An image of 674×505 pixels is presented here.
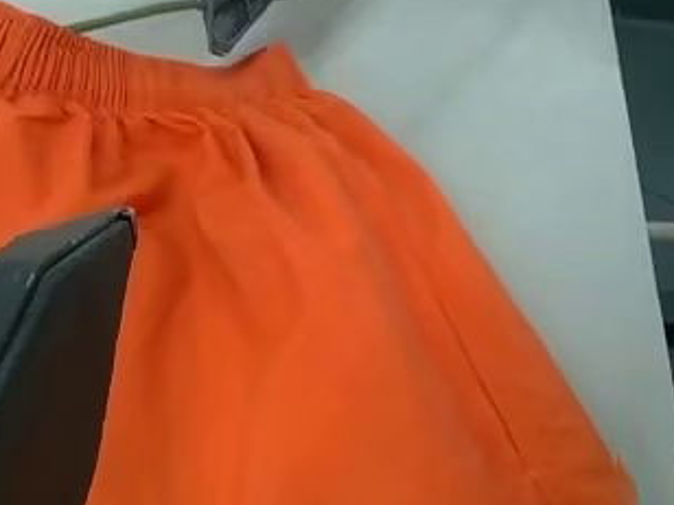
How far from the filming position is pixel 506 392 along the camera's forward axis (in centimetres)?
25.1

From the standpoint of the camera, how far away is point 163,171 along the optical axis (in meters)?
0.322

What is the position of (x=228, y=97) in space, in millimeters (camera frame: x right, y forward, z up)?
(-45, 354, 64)

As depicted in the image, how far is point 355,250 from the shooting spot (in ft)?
0.963

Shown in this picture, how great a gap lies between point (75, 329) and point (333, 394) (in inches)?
7.40

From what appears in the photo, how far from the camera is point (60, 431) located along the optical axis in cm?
7.8

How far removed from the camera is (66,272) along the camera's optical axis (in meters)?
0.080

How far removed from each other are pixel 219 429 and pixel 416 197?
101 mm

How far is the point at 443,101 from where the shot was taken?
0.364 m

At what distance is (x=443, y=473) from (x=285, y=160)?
5.21 inches

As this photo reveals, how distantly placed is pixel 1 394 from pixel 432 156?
0.291 meters

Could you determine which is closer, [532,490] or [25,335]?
[25,335]

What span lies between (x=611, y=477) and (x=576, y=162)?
0.441 ft

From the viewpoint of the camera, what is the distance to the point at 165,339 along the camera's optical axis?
279mm

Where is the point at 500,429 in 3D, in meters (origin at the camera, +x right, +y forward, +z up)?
(0.046, 0.247, -0.050)

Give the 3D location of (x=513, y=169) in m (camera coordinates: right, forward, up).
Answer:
(0.068, 0.336, 0.033)

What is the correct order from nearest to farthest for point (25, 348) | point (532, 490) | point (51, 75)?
point (25, 348), point (532, 490), point (51, 75)

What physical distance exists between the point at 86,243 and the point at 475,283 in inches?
7.80

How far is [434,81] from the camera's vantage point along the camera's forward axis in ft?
1.225

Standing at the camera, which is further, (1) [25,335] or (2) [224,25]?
(2) [224,25]

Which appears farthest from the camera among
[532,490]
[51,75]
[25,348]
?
[51,75]

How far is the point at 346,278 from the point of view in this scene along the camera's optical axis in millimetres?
288
